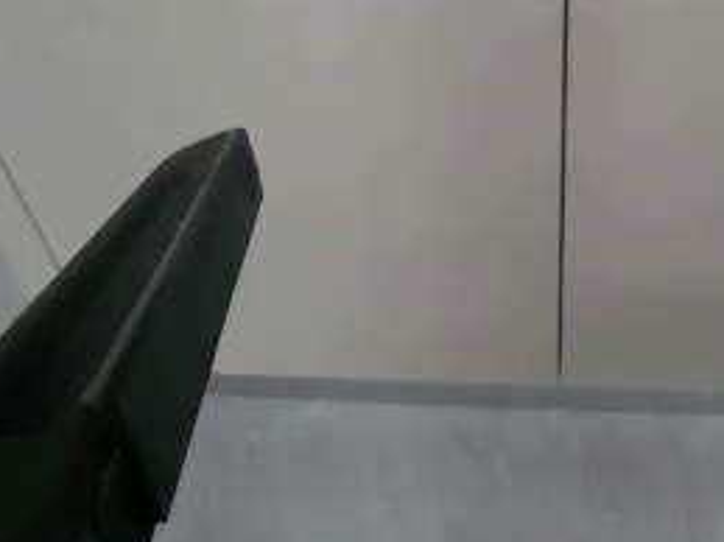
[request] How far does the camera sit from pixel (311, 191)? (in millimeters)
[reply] Roughly 670 millimeters.
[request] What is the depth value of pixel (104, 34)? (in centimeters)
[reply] Depth: 59.8 centimeters.
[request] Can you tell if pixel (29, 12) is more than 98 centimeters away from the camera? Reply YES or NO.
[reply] NO.
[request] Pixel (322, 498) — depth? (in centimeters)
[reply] Close to 88.2 centimeters.
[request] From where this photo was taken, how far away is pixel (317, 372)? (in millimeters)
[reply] Looks like 832 millimeters.
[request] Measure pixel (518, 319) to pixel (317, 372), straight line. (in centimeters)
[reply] It's about 19.3 centimeters.
